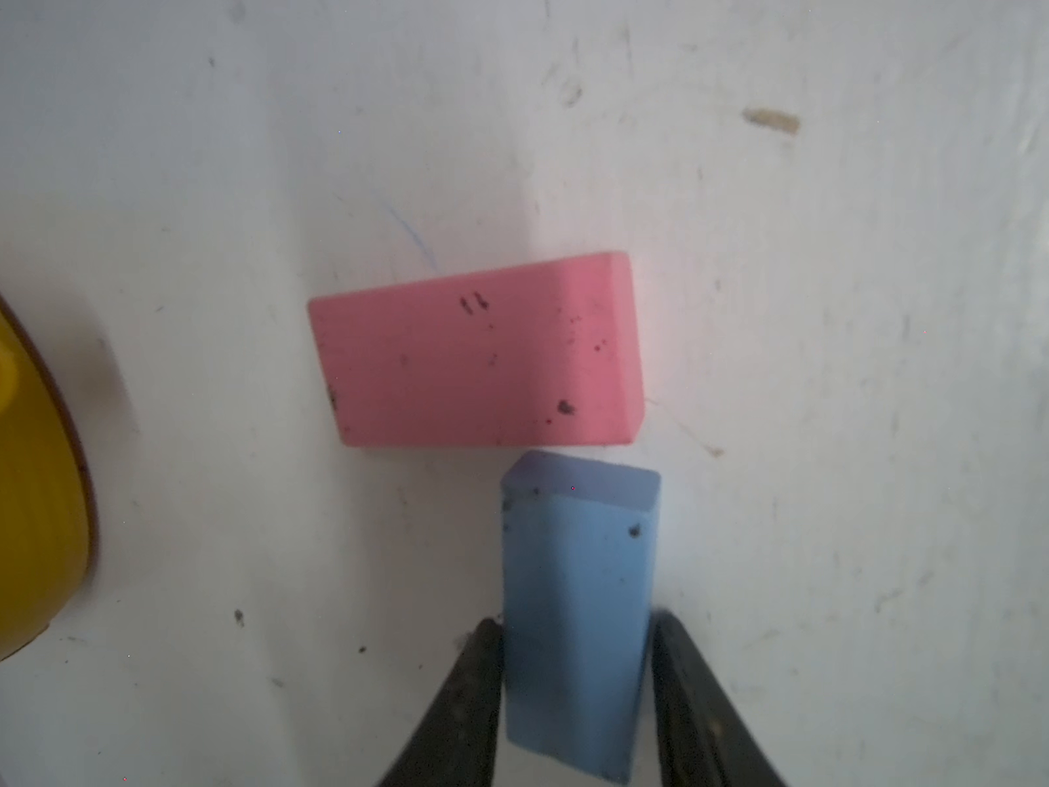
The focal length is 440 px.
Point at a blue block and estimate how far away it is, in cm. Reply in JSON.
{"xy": [577, 506], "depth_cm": 7.7}
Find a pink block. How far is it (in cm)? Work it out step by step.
Location: (499, 356)
Endpoints: (468, 275), (486, 444)
Size in the image = sqrt((486 - 468)**2 + (444 - 275)**2) = 170 px
Real size ~ 2.7 cm
Distance from the camera = focal length * real size / size in the image = 440 * 2.7 / 170 = 7.0 cm
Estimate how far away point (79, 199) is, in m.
0.115
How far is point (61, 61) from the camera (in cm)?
10.5
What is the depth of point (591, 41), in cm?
7.0
